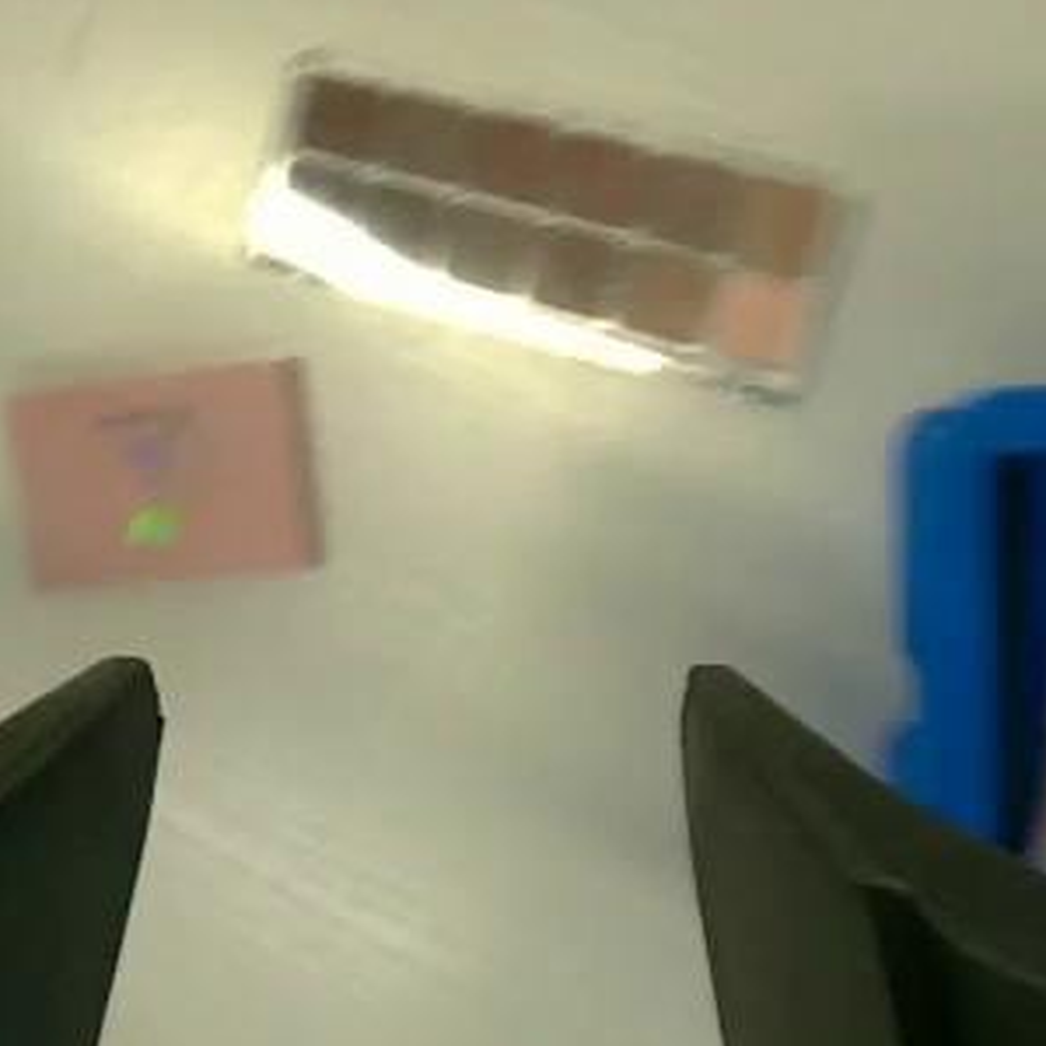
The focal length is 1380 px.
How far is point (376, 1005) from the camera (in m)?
0.345
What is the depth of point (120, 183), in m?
0.337
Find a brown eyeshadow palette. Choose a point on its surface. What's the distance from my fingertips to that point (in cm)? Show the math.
Where the fingertips would meet: pixel (414, 691), depth ~ 14.9 cm
Brown eyeshadow palette: pixel (589, 243), depth ~ 31.3 cm
Ahead = object depth - fingertip depth = 31.3 - 14.9 = 16.4 cm
Right of the fingertips ~ 3.3 cm
Down from the fingertips ~ -8.1 cm
Total distance = sqrt(ahead**2 + right**2 + down**2) = sqrt(16.4**2 + 3.3**2 + (-8.1)**2) = 18.6 cm
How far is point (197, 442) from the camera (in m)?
0.339
